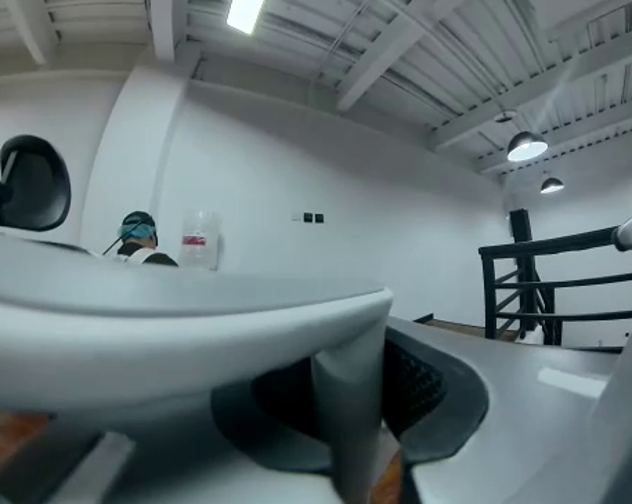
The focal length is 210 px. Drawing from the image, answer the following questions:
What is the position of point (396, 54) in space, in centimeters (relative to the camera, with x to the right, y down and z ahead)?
(65.7, -170.1, 122.7)

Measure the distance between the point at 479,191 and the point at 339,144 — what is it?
3465 mm

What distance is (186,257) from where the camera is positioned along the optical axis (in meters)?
1.377

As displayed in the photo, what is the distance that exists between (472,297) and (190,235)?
4133 millimetres

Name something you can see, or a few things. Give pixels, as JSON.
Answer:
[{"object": "black railing", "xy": [519, 280]}]

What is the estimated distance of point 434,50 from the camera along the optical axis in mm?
1305

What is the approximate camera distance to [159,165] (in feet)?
4.403

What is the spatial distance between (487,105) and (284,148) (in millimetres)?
2884

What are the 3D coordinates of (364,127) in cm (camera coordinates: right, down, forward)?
(58.9, -156.8, 228.7)

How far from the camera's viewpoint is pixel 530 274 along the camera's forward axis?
137.1cm

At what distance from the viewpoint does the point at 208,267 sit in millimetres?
1456

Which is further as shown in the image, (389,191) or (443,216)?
(443,216)

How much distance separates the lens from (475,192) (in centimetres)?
340.4

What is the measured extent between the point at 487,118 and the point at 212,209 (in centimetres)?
354.1

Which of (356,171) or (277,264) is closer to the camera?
(277,264)

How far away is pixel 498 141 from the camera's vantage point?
2797 mm

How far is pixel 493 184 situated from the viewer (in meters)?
3.903
